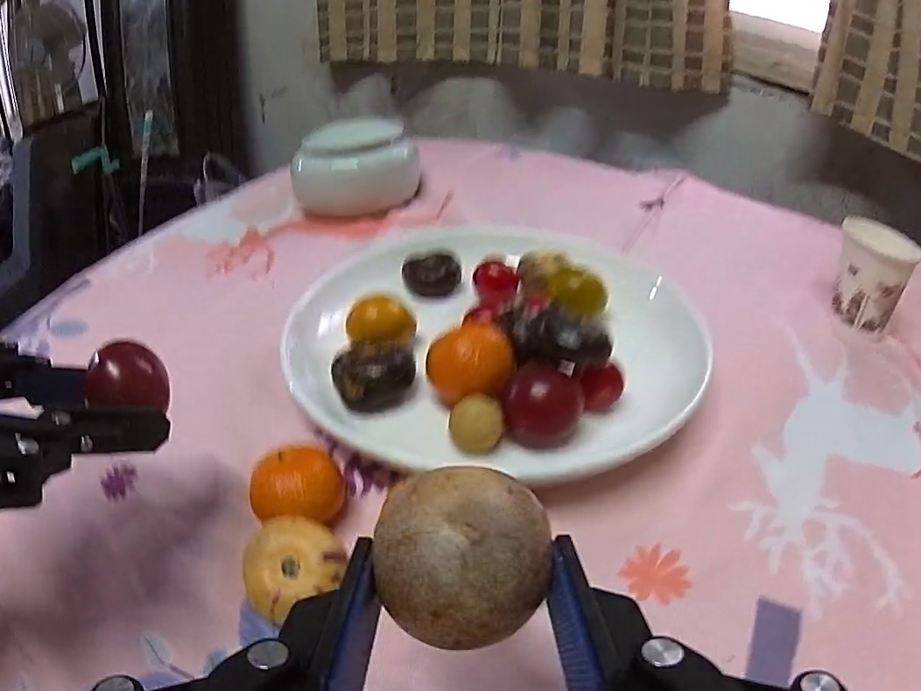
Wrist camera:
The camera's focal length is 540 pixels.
Prompt: Not the length, the width: how wide is the small round tan fruit at (462, 541)? Roughly is fine.
Response: 4 cm

Prompt: Who's farther from the camera here, the orange at (297, 478) or the white plate?
Response: the white plate

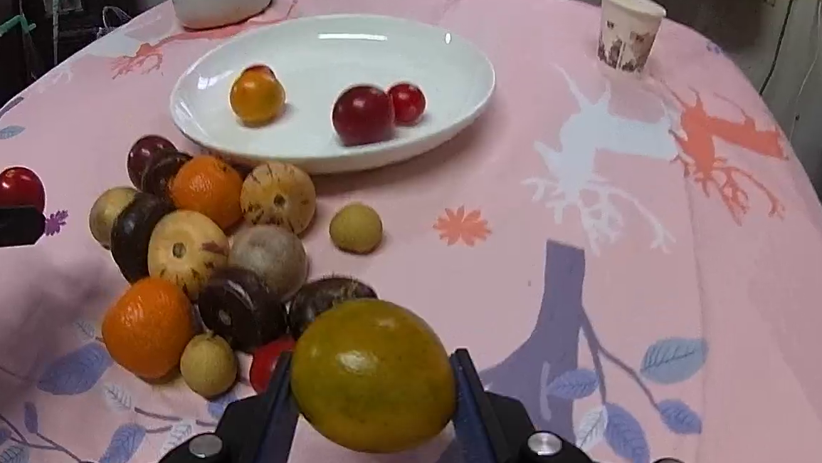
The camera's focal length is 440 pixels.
Prompt: Not the length, the width: how wide is the yellow-green fruit at (373, 376)? Roughly is fine.
Response: 4 cm

Prompt: Who's farther from the camera here, the yellow-green fruit at (373, 376) or the white plate?
Response: the white plate

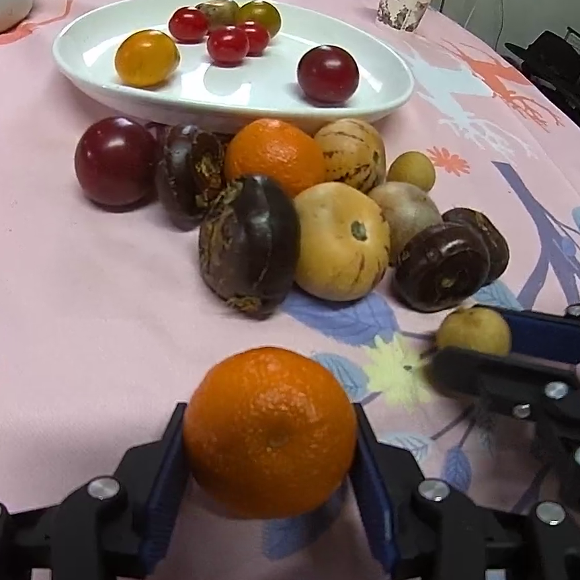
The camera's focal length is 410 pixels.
Prompt: Not the length, the width: how wide is the orange at (268, 424)? Roughly is fine.
Response: 4 cm

Prompt: Who's farther from the camera here, the white dish at (225, 86) or the small yellow fruit at (478, 328)?
Response: the white dish

